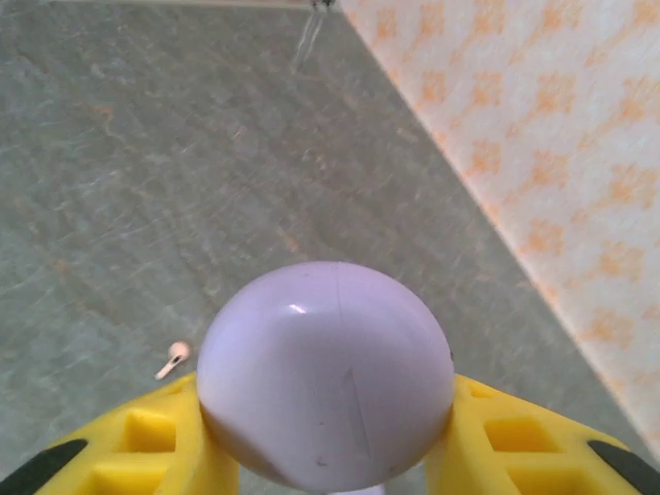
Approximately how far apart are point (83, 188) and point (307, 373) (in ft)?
1.26

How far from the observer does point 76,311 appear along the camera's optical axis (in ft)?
1.06

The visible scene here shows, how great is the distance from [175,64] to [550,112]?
474 mm

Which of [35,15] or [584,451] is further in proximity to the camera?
[35,15]

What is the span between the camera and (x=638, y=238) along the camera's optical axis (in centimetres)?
47.3

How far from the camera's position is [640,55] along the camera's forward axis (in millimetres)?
426

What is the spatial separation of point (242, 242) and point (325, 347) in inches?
13.90

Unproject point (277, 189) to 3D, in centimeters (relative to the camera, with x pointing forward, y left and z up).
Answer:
(46.2, 6.4, 6.3)

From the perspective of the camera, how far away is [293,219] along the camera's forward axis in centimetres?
45.1

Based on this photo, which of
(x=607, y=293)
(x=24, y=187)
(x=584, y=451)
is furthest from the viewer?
(x=607, y=293)

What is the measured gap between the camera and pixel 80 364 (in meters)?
0.31

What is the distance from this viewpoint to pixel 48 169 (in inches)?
14.52

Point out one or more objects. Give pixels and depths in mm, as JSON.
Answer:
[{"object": "lavender case", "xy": [325, 361], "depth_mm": 72}]

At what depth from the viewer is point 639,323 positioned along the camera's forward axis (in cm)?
49.6

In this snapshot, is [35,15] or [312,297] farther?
[35,15]

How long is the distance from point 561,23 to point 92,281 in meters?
0.57

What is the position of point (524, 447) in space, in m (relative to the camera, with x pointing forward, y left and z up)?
(0.068, -0.032, -0.034)

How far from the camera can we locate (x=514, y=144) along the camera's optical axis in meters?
0.56
